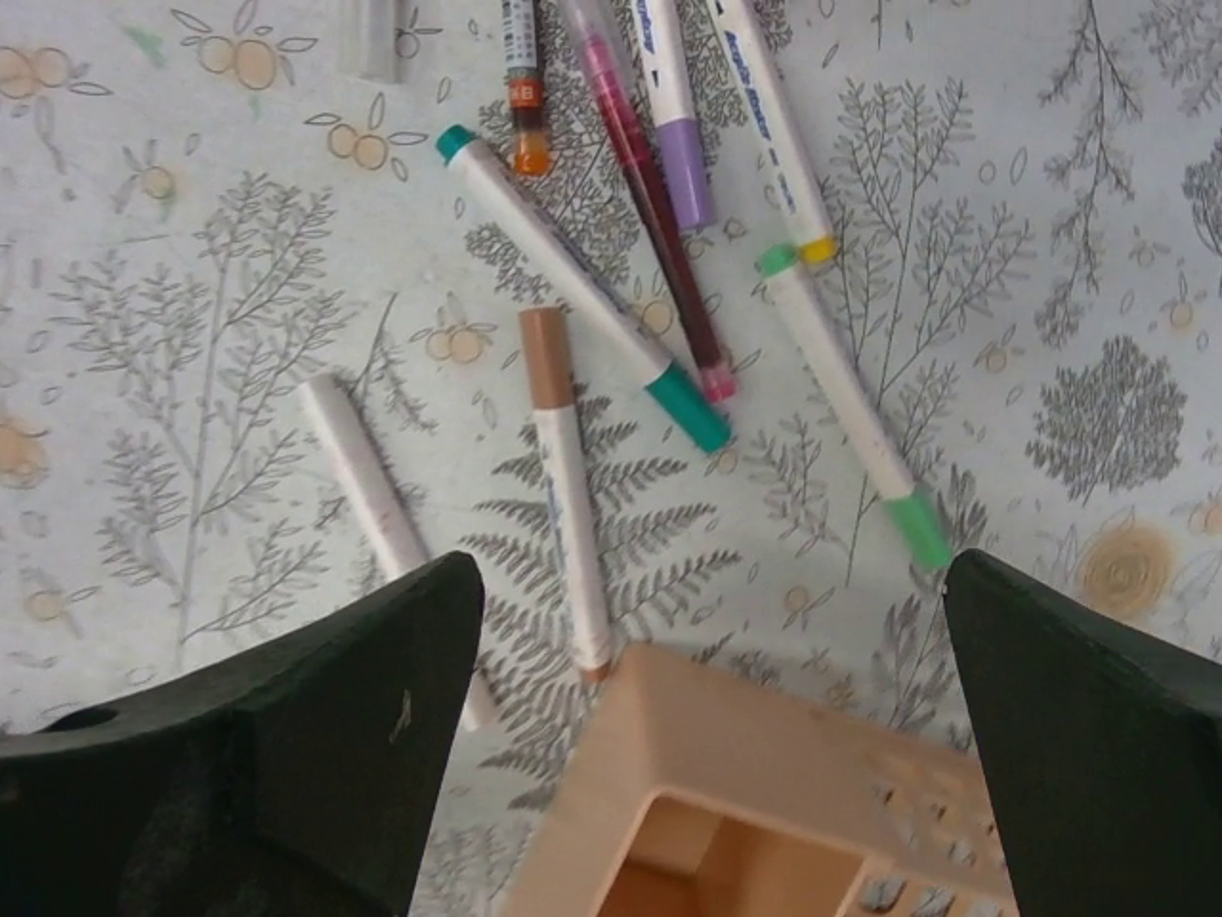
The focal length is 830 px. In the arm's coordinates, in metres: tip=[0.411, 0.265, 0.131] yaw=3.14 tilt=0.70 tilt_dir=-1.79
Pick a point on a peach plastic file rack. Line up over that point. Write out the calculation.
Peach plastic file rack: at (751, 807)
Spot straight below the gripper: (649, 450)
Gap right in the picture ≈ 0.016 m
Gap up in the picture ≈ -0.076 m
Picture right, in the arm's axes = (cos(yaw), sin(yaw)) = (cos(3.14), sin(3.14)) = (-1.000, 0.002)
Picture up, in the arm's axes = (-sin(yaw), cos(yaw)) = (-0.002, -1.000)
Move = gap right * picture right + gap up * picture up = 0.016 * (-1.000, 0.002) + (-0.076) * (-0.002, -1.000) = (-0.016, 0.076) m
Target = tip + move = (0.411, 0.265) + (-0.016, 0.076) = (0.395, 0.341) m
Length of the move = sqrt((-0.016)^2 + 0.076^2) = 0.078 m
Lined up already (within 0.02 m)? 0.078 >= 0.02, so no
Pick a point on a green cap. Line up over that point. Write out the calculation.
Green cap: at (676, 392)
Spot straight below the gripper: (649, 450)
Gap right in the picture ≈ 0.008 m
Gap up in the picture ≈ 0.020 m
Picture right, in the arm's axes = (cos(yaw), sin(yaw)) = (cos(3.14), sin(3.14)) = (-1.000, 0.002)
Picture up, in the arm's axes = (-sin(yaw), cos(yaw)) = (-0.002, -1.000)
Move = gap right * picture right + gap up * picture up = 0.008 * (-1.000, 0.002) + 0.020 * (-0.002, -1.000) = (-0.008, -0.020) m
Target = tip + move = (0.411, 0.265) + (-0.008, -0.020) = (0.403, 0.245) m
Length of the move = sqrt((-0.008)^2 + (-0.020)^2) = 0.022 m
Lined up already (within 0.02 m)? 0.022 >= 0.02, so no
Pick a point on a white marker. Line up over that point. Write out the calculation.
White marker: at (356, 467)
Spot straight below the gripper: (649, 450)
Gap right in the picture ≈ -0.089 m
Gap up in the picture ≈ 0.000 m
Picture right, in the arm's axes = (cos(yaw), sin(yaw)) = (cos(3.14), sin(3.14)) = (-1.000, 0.002)
Picture up, in the arm's axes = (-sin(yaw), cos(yaw)) = (-0.002, -1.000)
Move = gap right * picture right + gap up * picture up = -0.089 * (-1.000, 0.002) + 0.000 * (-0.002, -1.000) = (0.089, 0.000) m
Target = tip + move = (0.411, 0.265) + (0.089, 0.000) = (0.500, 0.265) m
Length of the move = sqrt(0.089^2 + 0.000^2) = 0.089 m
Lined up already (within 0.02 m)? 0.089 >= 0.02, so no
